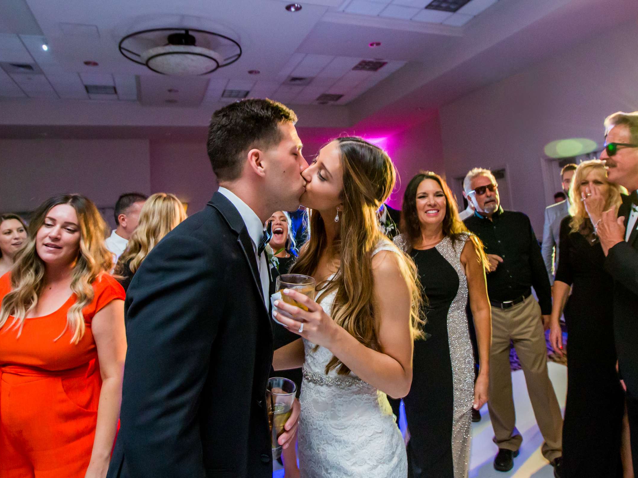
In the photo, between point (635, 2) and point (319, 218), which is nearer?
point (319, 218)

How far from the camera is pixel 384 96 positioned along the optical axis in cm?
915

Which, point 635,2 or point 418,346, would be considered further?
point 635,2

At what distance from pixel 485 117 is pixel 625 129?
6499 millimetres

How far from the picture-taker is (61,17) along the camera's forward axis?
5.15 metres

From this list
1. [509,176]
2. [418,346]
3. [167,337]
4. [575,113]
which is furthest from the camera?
[509,176]

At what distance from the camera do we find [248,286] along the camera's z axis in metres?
1.06

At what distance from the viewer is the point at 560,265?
2914 millimetres

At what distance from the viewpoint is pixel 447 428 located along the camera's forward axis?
225 centimetres

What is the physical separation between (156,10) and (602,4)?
5.15 metres

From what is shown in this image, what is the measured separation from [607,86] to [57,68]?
27.4ft

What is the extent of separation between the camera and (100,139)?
10.7 metres

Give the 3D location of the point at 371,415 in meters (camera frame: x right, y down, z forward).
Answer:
(0.18, 0.61, 1.52)

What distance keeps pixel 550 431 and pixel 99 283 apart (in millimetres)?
2898

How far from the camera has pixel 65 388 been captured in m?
1.73

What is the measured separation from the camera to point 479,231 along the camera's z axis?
11.4 ft

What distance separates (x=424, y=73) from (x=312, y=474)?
7457 millimetres

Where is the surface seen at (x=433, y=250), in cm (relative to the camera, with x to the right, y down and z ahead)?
(68, 7, 261)

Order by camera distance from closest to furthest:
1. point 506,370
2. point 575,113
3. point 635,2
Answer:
point 506,370 < point 635,2 < point 575,113

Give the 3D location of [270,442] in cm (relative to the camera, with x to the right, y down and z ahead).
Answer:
(-13, 54, 117)

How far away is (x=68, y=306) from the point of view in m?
1.79

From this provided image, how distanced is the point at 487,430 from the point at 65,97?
9557mm
